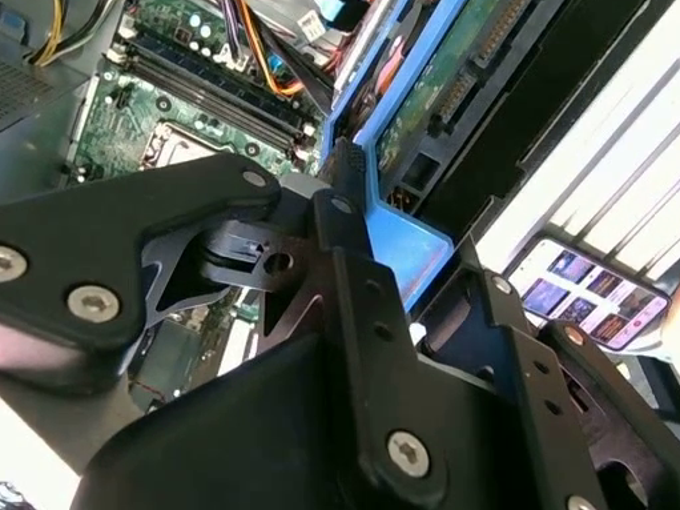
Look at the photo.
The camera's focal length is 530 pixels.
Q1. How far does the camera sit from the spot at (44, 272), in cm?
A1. 6.8 cm

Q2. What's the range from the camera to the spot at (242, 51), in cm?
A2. 35.3 cm

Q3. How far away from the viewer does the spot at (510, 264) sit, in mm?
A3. 483 mm

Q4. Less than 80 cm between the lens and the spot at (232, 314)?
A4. Yep

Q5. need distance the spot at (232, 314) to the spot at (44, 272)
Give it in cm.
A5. 45.7 cm

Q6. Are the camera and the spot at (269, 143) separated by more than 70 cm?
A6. Nope

